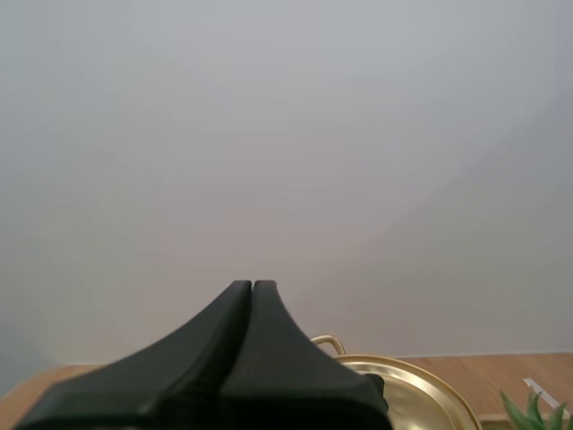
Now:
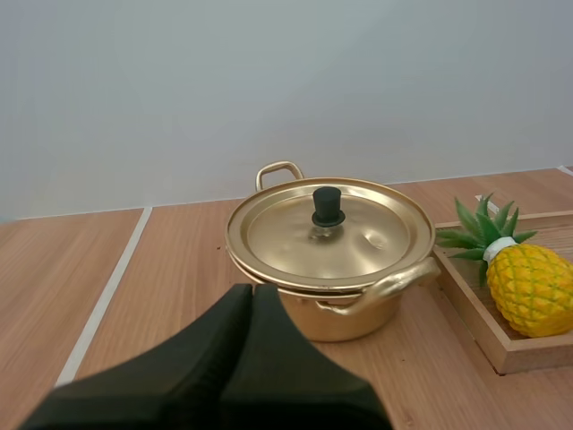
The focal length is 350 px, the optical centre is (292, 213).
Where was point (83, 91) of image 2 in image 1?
[156, 256]
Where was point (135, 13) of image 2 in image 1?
[211, 200]
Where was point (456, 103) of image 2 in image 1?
[490, 281]
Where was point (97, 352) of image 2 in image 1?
out of view
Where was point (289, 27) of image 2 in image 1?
[335, 214]
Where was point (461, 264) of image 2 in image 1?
out of view
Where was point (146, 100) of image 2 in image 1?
[206, 266]
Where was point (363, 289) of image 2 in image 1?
out of view
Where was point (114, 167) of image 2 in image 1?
[166, 322]
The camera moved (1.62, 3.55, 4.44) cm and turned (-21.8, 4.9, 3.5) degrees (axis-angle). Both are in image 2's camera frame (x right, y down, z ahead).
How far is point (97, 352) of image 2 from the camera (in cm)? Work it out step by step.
In image 1: out of view, so can't triangulate
Depth by eye ≈ 27.9 cm
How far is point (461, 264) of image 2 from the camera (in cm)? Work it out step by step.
In image 1: out of view, so can't triangulate
Depth by eye ≈ 33.1 cm
